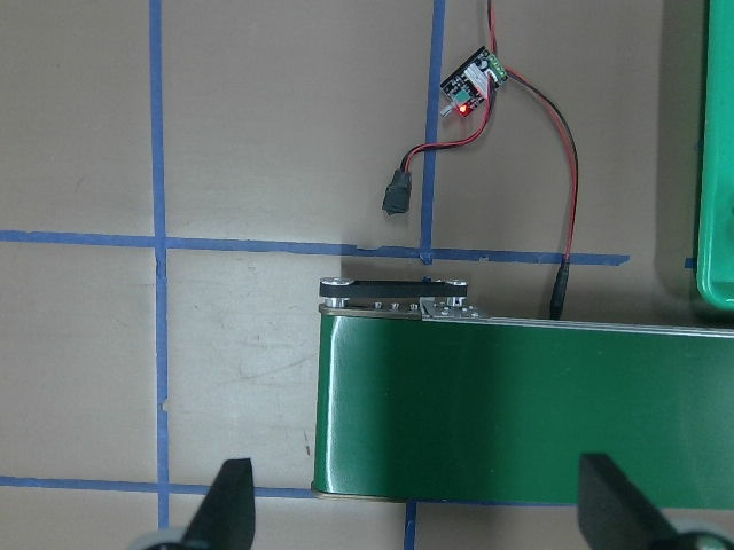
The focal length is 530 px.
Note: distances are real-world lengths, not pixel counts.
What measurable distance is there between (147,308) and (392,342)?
23.7 centimetres

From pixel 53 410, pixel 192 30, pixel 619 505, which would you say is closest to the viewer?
pixel 619 505

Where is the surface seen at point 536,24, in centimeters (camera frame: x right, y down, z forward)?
(14.1, -21.5, 45.5)

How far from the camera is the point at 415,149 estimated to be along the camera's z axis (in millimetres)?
467

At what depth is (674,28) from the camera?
1.494 ft

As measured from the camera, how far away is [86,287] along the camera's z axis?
487mm

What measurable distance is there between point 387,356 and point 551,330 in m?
0.13

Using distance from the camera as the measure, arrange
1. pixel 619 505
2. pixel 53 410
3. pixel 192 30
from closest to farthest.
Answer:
1. pixel 619 505
2. pixel 192 30
3. pixel 53 410

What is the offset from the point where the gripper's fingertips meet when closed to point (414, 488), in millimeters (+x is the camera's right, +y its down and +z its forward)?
(22, 115, 268)

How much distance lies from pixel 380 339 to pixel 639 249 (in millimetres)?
258

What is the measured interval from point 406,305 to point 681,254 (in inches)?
10.27

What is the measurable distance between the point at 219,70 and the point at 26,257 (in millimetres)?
245

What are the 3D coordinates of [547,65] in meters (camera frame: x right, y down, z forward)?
(0.152, -0.181, 0.460)

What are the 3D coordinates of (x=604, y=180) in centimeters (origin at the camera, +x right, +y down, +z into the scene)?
(20.8, -8.4, 47.4)

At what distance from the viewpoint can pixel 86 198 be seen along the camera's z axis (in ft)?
1.56

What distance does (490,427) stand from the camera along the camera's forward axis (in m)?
0.42

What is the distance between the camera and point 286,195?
47.5 centimetres

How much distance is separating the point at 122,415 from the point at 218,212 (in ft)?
0.71

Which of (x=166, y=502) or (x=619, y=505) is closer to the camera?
(x=619, y=505)

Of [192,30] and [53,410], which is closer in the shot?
[192,30]

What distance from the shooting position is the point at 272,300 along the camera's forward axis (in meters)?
0.49

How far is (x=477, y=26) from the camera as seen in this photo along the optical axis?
0.46m

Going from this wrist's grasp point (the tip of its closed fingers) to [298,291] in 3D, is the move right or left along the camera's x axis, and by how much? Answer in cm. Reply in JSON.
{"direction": "left", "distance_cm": 7.9}

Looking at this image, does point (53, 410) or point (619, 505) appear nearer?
point (619, 505)

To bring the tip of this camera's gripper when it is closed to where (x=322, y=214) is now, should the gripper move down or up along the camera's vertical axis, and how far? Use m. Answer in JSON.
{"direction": "up", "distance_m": 0.112}

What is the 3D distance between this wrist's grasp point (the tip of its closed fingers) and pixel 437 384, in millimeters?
261

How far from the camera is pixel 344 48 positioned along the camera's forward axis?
45.8 cm
